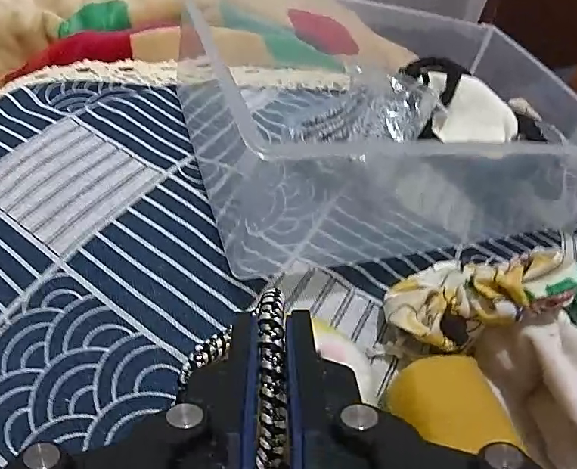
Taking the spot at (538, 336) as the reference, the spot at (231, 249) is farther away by 3.7 centimetres.
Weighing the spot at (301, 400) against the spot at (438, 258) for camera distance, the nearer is the spot at (301, 400).
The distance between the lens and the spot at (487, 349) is 17.4 centimetres.
